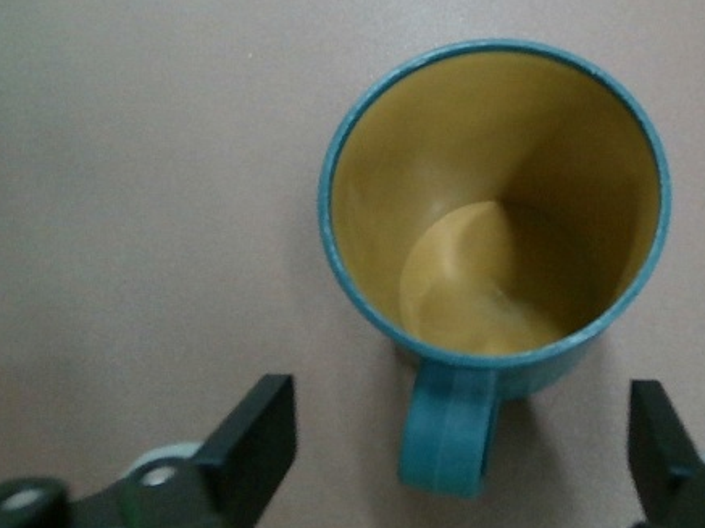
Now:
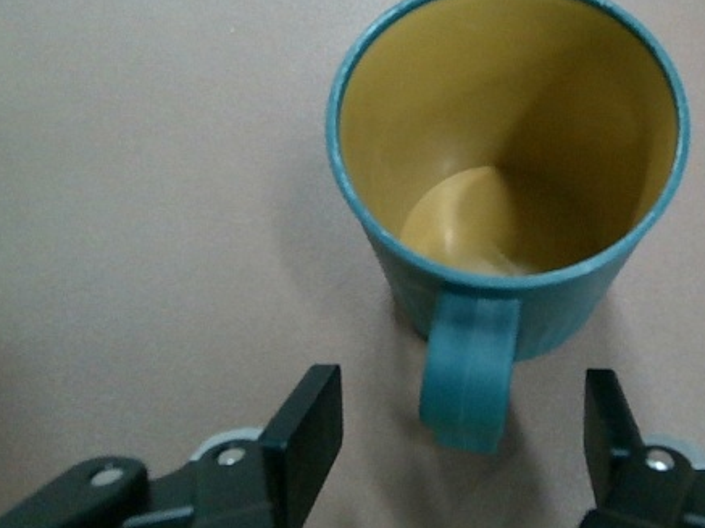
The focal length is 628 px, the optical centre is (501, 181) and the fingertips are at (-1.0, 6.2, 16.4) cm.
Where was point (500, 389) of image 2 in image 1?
[474, 455]
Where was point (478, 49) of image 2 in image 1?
[474, 103]
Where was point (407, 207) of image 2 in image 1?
[409, 243]
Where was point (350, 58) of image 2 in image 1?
[347, 124]
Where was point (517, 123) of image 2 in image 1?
[515, 166]
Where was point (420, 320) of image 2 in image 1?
[413, 359]
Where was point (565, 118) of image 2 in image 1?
[559, 165]
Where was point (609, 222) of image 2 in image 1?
[605, 266]
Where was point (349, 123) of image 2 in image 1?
[343, 186]
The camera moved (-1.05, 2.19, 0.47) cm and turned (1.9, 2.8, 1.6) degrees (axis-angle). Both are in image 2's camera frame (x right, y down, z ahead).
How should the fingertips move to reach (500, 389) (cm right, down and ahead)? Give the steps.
Same point in image 1: (474, 455)
Lens distortion: small
Corrected for the turn = (474, 455) rotated by (-1.9, -2.8, -1.6) degrees = (451, 482)
Disparity in y = 482 - 389 = 93 px
Pixels from centre = 482 - 181 = 301 px
Depth = (focal length × move down - pixels from centre × move ahead) / disparity = (628 × 2.19 - 301 × 0.47) / 93 = (1375.32 - 141.47) / 93 = 1233.85 / 93 = 13.3 cm
Right of the camera = (x - centre x) × depth / focal length = (500 - 501) × 13.3 / 628 = 0.0 cm
Down from the camera = (y - centre y) × depth / focal length = (389 - 181) × 13.3 / 628 = 4.4 cm
Offset = (right, down, depth) - fingertips = (0.0, 4.4, 13.3) - (-1.0, 6.2, 16.4) = (1.0, -1.8, -3.1) cm
Is that point where the fingertips would close? no
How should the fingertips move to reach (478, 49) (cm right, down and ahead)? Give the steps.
Same point in image 1: (474, 103)
Lens distortion: small
Corrected for the turn = (474, 103) rotated by (-1.9, -2.8, -1.6) degrees = (441, 125)
Disparity in y = 125 - 49 = 76 px
Pixels from centre = 125 - 181 = -56 px
Depth = (focal length × move down - pixels from centre × move ahead) / disparity = (628 × 2.19 - (-56) × 0.47) / 76 = (1375.32 - (-26.32)) / 76 = 1401.64 / 76 = 18.4 cm
Right of the camera = (x - centre x) × depth / focal length = (478 - 501) × 18.4 / 628 = -0.7 cm
Down from the camera = (y - centre y) × depth / focal length = (49 - 181) × 18.4 / 628 = -3.9 cm
Offset = (right, down, depth) - fingertips = (-0.7, -3.9, 18.4) - (-1.0, 6.2, 16.4) = (0.3, -10.1, 2.0) cm
Is that point where the fingertips would close? no
